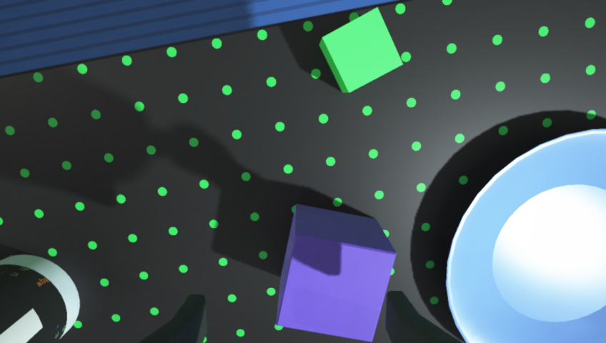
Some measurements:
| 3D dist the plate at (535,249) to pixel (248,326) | 21.4 centimeters |
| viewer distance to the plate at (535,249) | 26.1 centimeters |
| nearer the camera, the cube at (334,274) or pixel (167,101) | the cube at (334,274) |
